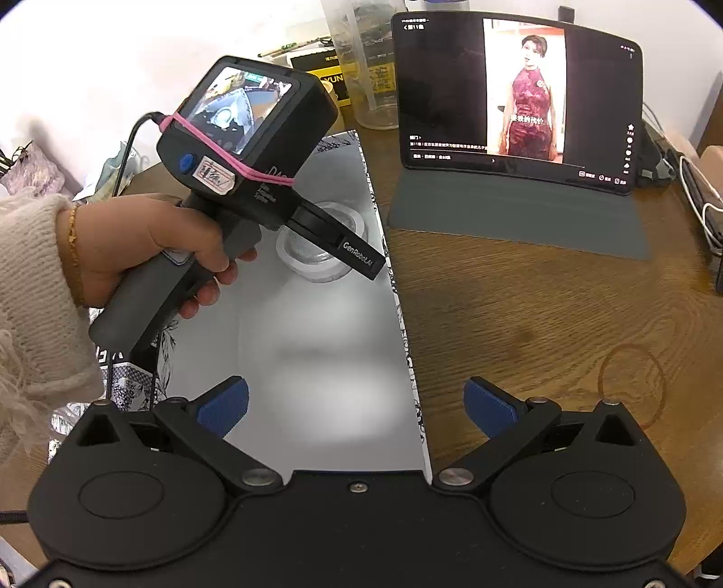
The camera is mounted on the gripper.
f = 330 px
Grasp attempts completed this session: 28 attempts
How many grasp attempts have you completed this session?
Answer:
28 attempts
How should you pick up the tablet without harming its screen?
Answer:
Grip it gently by the edges
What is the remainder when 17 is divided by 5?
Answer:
The remainder is 2.
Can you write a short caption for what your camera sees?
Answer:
A hand holds a black gadget over a wooden table where a tablet plays a video.
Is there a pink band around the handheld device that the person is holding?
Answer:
Yes, a pink band is stretched around it.
Looking at this photo, is pixel (x=359, y=91) or pixel (x=284, y=254) farther from where the picture was taken?
Answer:
Pixel (x=359, y=91)
